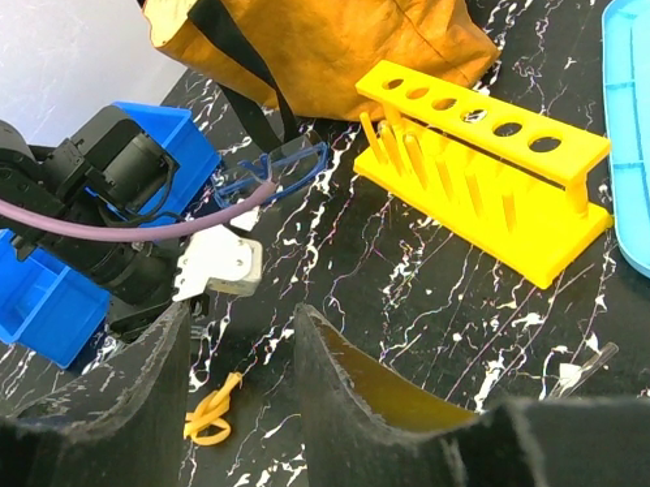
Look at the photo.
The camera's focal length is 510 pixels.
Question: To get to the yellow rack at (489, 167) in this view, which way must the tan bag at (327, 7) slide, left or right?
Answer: right

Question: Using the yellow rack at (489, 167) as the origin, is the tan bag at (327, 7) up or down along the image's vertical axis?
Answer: up

